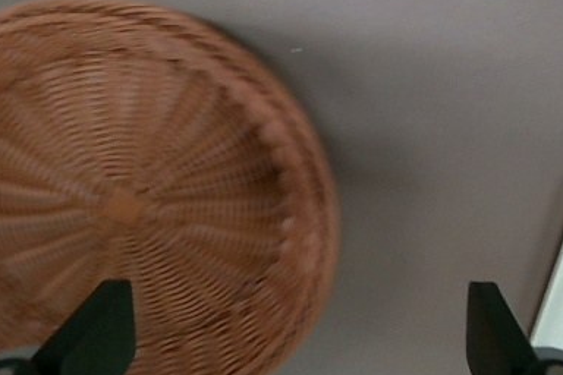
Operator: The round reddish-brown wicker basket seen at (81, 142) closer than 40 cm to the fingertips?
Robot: yes
